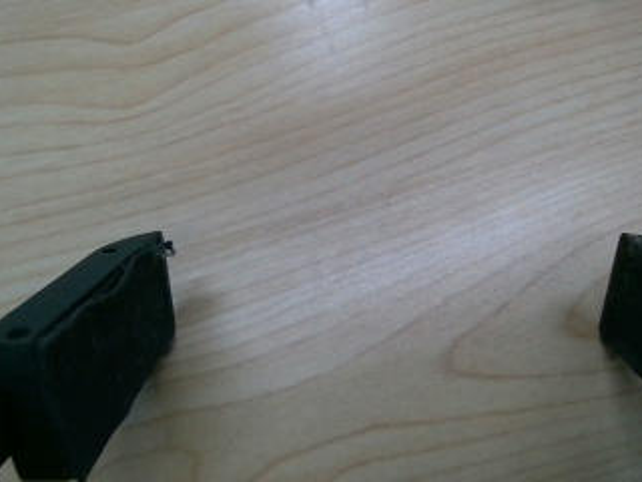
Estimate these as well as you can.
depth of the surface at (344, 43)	0.130 m.
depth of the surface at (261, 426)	0.088 m.
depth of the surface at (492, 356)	0.091 m.
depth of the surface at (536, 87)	0.120 m.
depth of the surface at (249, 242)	0.105 m.
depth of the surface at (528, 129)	0.114 m.
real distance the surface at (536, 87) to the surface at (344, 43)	0.057 m.
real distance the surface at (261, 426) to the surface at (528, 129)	0.099 m.
